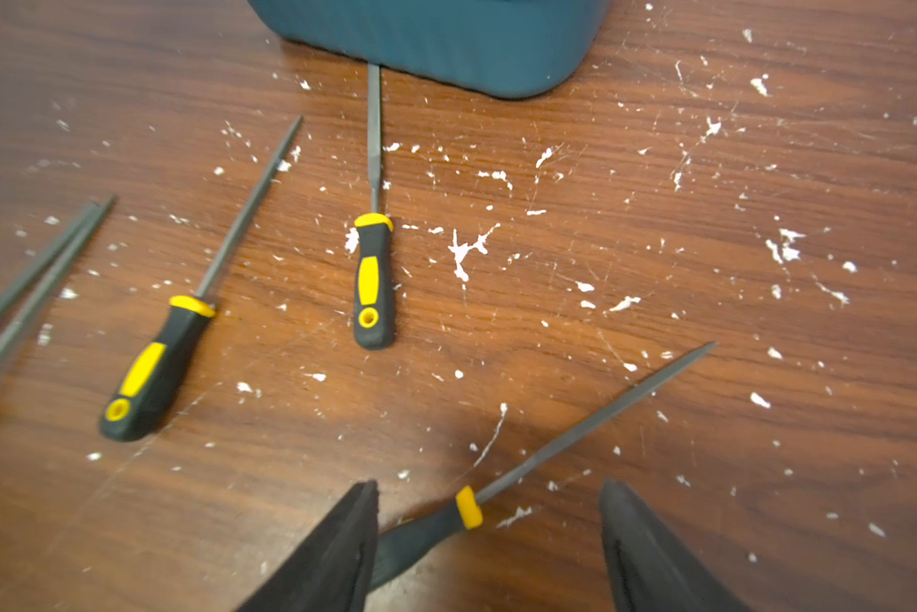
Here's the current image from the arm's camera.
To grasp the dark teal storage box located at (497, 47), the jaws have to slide right.
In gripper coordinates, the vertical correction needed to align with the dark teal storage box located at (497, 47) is 12 cm up.
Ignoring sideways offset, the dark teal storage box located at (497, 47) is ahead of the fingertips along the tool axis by 14 cm.
